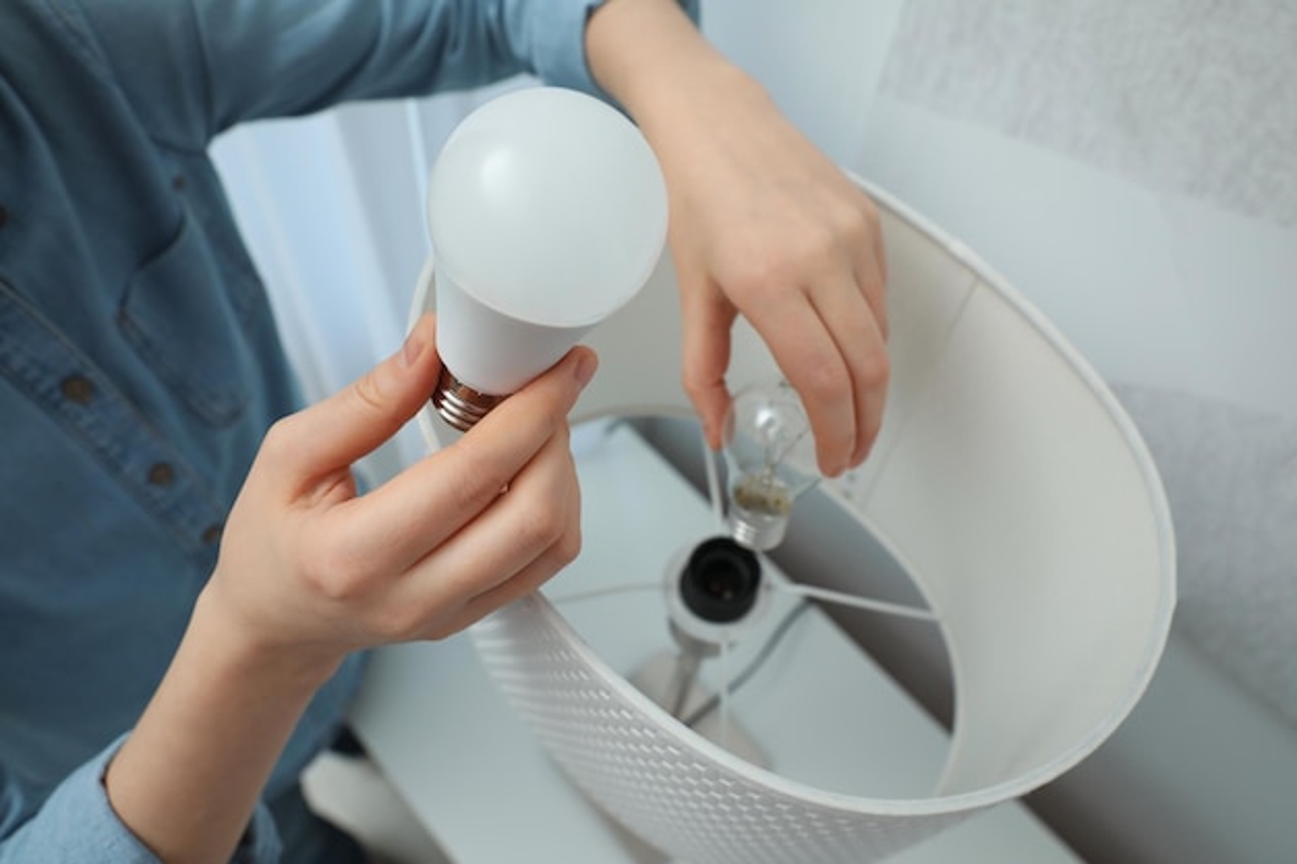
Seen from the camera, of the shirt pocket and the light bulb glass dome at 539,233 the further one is the shirt pocket.
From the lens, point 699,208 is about 411 millimeters away.
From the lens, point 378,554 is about 308 millimeters away.
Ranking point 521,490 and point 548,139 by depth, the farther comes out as point 521,490.
